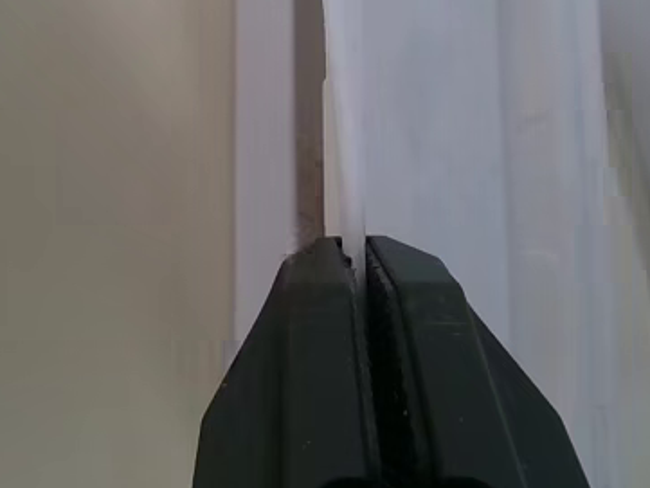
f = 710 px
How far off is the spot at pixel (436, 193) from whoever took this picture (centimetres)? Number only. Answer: 14.0
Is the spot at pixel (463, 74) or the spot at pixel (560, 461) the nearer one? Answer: spot at pixel (560, 461)
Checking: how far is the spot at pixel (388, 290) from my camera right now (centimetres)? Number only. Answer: 7.7
